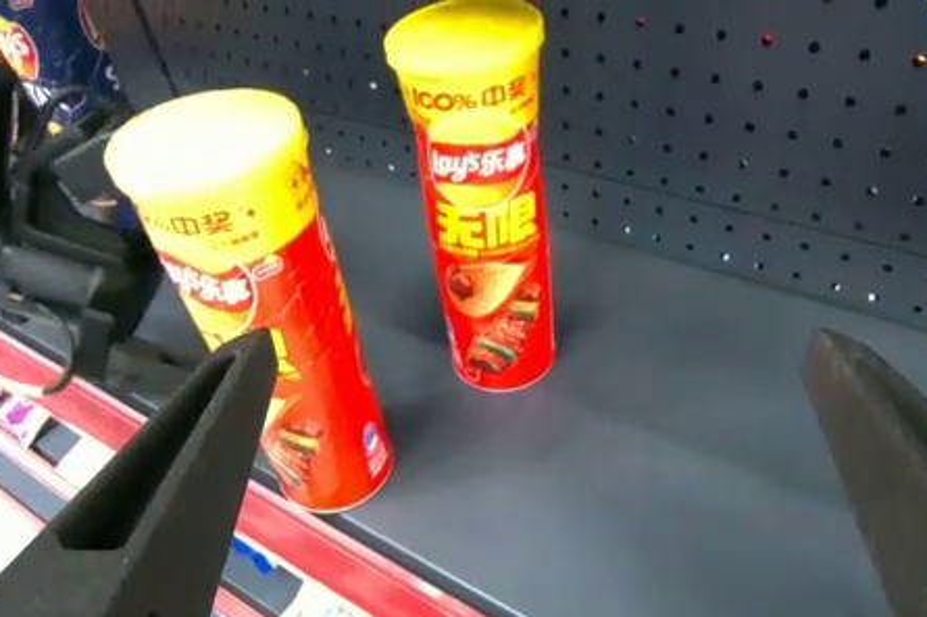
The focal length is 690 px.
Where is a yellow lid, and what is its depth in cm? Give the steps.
Position in the image: (209, 136)
Opposite edges: (108, 166), (302, 117)
Span in pixels = √((302 − 108)² + (166 − 117)²) = 200 px
Actual span ≈ 6.4 cm
Depth = focal length × actual span / span in pixels = 690 × 6.4 / 200 = 22.1 cm
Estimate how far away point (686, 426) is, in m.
0.390
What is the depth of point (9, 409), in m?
0.984
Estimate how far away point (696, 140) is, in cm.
42.8
